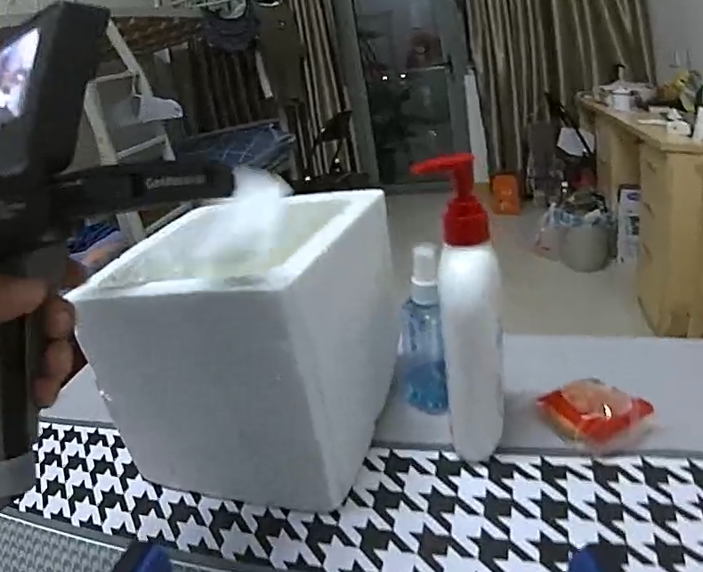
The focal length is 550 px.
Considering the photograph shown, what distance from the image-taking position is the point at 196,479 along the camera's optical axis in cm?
35.5

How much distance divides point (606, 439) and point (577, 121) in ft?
11.313

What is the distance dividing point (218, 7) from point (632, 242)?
96.27 inches

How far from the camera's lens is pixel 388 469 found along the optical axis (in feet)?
1.180

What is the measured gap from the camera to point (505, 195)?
3.273 m

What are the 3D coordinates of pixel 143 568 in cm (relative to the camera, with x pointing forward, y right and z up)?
(9.5, -4.3, -5.6)

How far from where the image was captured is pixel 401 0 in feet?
11.557

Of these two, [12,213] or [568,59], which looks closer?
[12,213]

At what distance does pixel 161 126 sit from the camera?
2.052 m

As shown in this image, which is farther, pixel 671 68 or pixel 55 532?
pixel 671 68

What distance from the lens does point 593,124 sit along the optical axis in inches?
113.41

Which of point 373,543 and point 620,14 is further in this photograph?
point 620,14

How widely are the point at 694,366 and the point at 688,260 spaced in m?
1.426

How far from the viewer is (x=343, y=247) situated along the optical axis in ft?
1.089

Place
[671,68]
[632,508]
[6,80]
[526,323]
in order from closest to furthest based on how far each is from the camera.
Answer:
[6,80] → [632,508] → [526,323] → [671,68]

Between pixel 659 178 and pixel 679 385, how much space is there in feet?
4.973

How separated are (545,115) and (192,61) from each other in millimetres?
2555

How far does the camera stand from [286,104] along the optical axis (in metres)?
3.603

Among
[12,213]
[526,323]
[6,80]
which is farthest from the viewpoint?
[526,323]

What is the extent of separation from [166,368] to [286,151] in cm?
348.8

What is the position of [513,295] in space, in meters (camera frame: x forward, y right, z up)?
(2.281, 0.694, -0.026)

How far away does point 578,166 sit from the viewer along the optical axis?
2847mm

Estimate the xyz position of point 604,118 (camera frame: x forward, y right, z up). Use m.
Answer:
(2.458, 1.241, 0.898)
